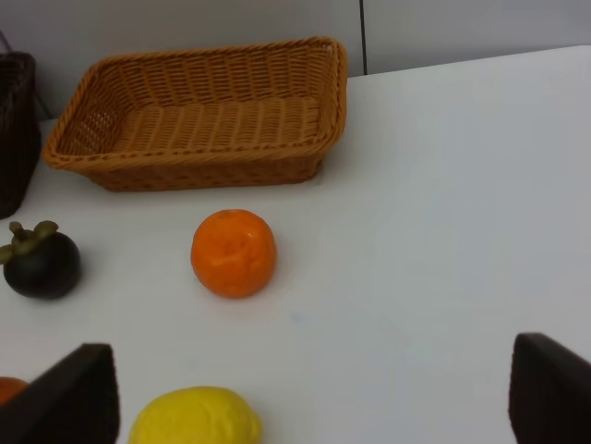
Vertical direction in the photo, the orange located at (233, 250) to the yellow lemon: down.
The sideways direction that takes the gripper toward the orange located at (233, 250) is left.
From the jaws, the yellow lemon is off to the left as seen in the photo.
